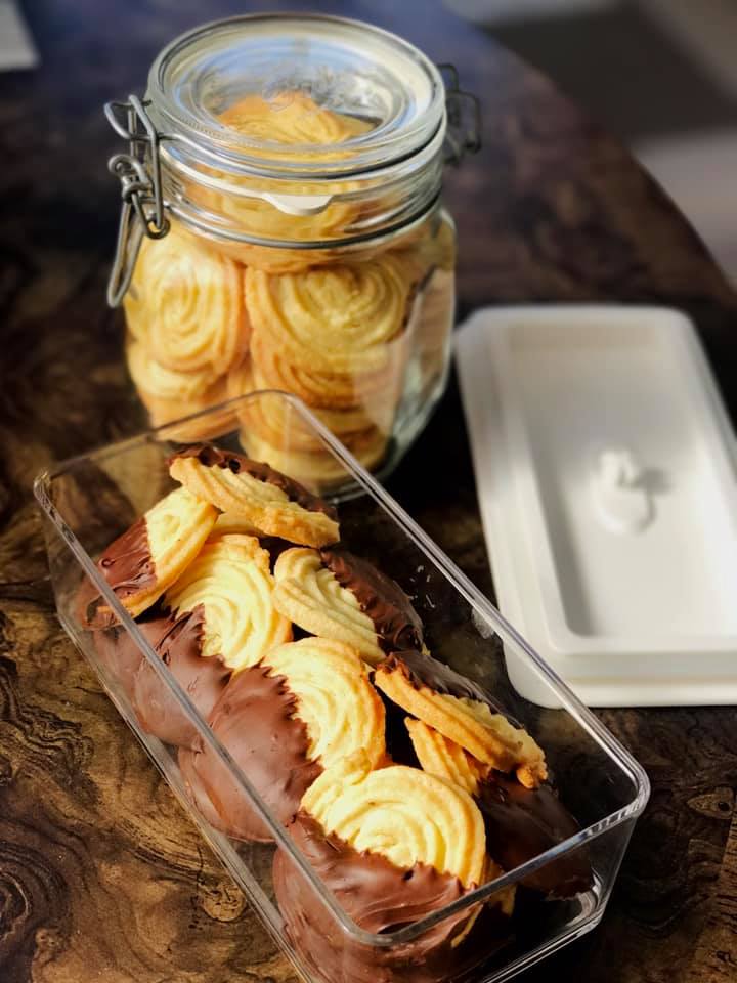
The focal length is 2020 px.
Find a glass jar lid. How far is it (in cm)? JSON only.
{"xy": [297, 95], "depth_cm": 71.6}
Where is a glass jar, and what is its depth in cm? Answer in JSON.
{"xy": [291, 231], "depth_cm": 68.0}
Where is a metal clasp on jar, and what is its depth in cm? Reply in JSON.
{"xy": [135, 189], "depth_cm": 68.6}
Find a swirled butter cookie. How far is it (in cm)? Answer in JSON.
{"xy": [288, 730], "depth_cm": 59.3}
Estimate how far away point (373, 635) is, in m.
0.63
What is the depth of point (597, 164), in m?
0.95
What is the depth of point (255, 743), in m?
0.59
